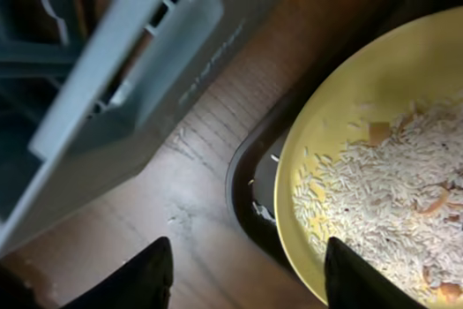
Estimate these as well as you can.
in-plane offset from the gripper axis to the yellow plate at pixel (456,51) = right 103 mm and up 61 mm
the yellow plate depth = 139 mm
